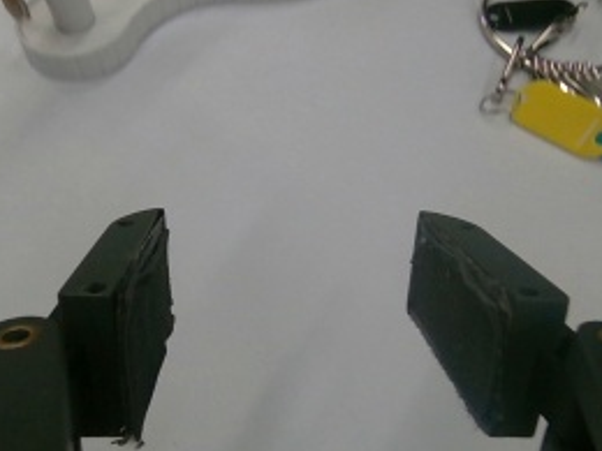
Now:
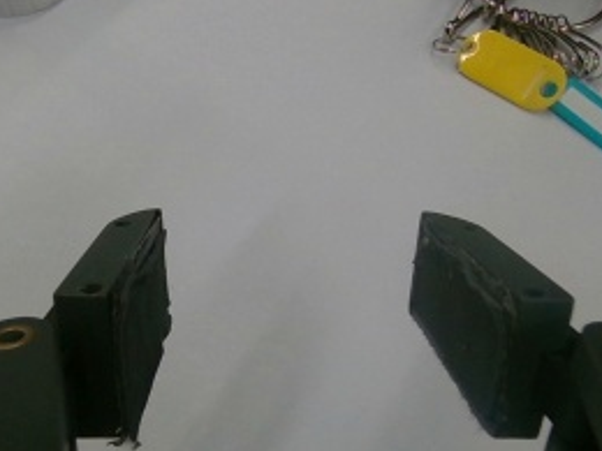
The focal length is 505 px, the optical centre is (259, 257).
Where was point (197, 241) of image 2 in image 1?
[269, 298]
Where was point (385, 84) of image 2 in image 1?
[439, 135]
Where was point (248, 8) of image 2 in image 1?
[303, 63]
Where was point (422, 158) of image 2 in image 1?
[479, 209]
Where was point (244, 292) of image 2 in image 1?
[315, 347]
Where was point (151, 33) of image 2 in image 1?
[213, 92]
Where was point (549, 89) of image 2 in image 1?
out of view
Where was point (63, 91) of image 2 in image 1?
[135, 152]
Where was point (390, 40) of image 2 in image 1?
[441, 90]
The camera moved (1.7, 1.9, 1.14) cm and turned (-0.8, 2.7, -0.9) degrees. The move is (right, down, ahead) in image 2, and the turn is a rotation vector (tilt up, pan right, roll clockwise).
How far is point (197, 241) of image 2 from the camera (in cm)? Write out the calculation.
Same point in image 1: (269, 298)
Lens distortion: small
Without the rotation = (269, 298) rotated by (0.8, -2.7, 0.9) degrees = (245, 291)
Parallax in y = 291 − 241 = 50 px
Pixels from centre = 291 − 257 = 34 px
Depth = (focal length × move down − pixels from centre × move ahead) / parallax = (505 × 1.9 − 34 × 1.14) / 50 = (959.5 − 38.76) / 50 = 920.74 / 50 = 18.4 cm
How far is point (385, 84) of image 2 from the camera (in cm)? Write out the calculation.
Same point in image 1: (439, 135)
Lens distortion: small
Without the rotation = (439, 135) rotated by (0.8, -2.7, 0.9) degrees = (415, 132)
Parallax in y = 132 − 84 = 48 px
Pixels from centre = 132 − 257 = -125 px
Depth = (focal length × move down − pixels from centre × move ahead) / parallax = (505 × 1.9 − (-125) × 1.14) / 48 = (959.5 − (-142.5)) / 48 = 1102 / 48 = 23.0 cm
